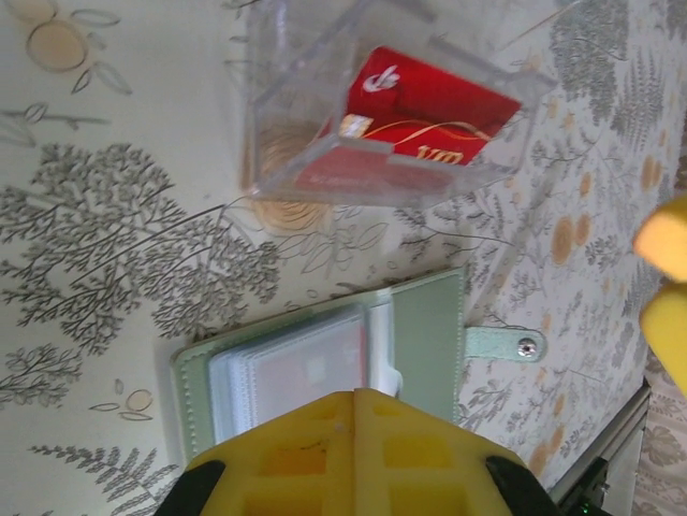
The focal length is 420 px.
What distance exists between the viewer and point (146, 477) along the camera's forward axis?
13.7cm

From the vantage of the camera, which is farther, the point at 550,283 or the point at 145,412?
the point at 550,283

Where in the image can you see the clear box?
[284,141]

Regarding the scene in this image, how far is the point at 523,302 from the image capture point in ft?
0.995

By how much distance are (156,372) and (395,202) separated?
0.118 m

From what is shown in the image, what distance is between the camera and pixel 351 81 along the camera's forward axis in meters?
0.119

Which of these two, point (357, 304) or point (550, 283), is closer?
point (357, 304)

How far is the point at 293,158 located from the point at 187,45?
0.159 ft

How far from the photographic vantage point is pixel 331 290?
0.585ft

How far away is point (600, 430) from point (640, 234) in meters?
0.493

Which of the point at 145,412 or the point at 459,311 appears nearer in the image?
the point at 145,412

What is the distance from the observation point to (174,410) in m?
0.140

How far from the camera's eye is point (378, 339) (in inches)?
7.54

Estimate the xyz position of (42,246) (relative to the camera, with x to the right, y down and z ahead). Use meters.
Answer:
(-0.080, -0.003, 0.109)

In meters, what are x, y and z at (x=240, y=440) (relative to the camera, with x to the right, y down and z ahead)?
(-0.018, 0.031, 0.070)

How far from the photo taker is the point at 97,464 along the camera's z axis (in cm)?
12.6

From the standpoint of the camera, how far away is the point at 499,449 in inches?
2.58

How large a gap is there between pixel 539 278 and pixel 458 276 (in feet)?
0.396
